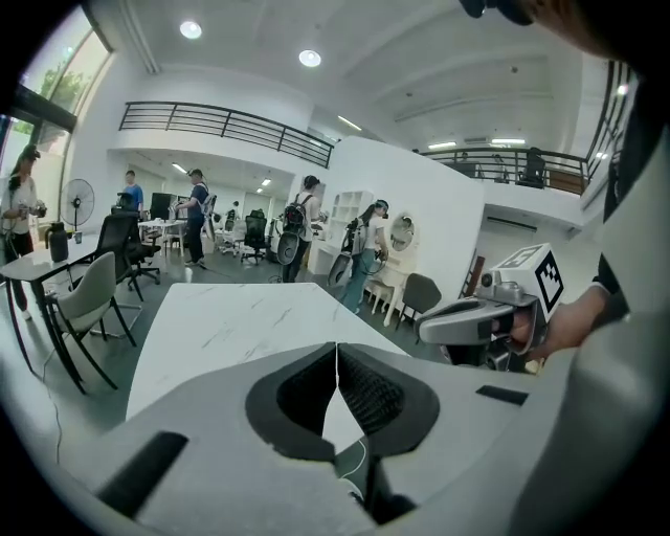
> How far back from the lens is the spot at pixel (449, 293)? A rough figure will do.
approximately 179 cm
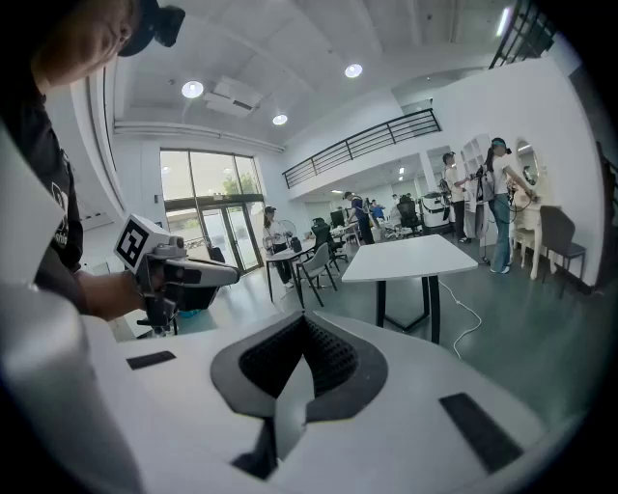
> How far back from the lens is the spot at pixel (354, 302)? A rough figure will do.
approximately 178 cm
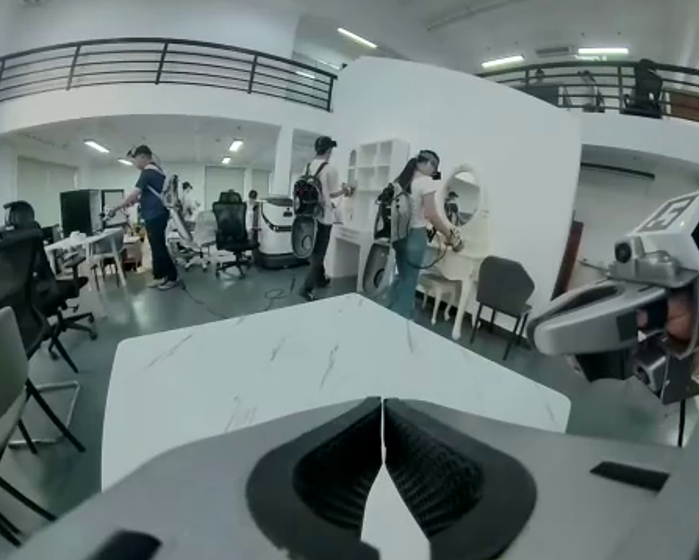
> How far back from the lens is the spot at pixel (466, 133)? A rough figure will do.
approximately 203 cm
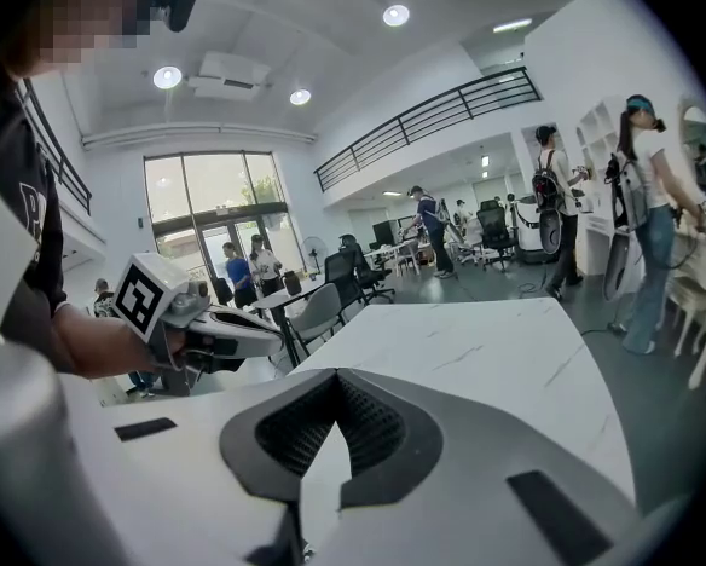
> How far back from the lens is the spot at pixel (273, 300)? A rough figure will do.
approximately 163 cm
